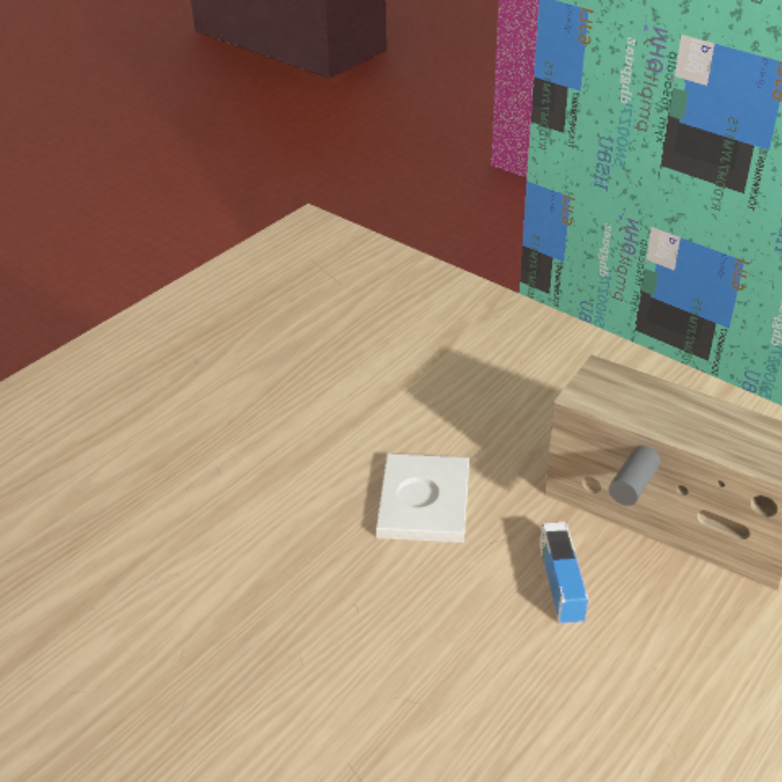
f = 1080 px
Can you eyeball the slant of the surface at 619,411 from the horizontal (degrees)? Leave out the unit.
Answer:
0
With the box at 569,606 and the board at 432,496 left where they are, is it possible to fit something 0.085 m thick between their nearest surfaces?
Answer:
No.
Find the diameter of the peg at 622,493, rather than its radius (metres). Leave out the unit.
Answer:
0.016
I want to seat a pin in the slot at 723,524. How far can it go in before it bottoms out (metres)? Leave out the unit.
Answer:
0.006
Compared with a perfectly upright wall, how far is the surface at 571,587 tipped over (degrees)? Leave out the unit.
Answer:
90
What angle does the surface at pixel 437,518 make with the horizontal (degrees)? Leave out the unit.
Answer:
0
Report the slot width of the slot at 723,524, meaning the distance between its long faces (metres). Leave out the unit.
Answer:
0.011
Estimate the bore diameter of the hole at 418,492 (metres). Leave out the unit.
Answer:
0.025
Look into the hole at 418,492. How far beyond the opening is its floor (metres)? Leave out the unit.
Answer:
0.004
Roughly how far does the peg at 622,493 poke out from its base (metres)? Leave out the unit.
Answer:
0.032
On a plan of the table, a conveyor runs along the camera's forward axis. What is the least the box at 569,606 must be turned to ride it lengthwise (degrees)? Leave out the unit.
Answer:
4
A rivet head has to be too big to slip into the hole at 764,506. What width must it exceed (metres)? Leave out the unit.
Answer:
0.014
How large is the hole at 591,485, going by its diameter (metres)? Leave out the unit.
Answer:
0.012
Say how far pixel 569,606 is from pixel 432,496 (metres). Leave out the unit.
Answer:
0.116
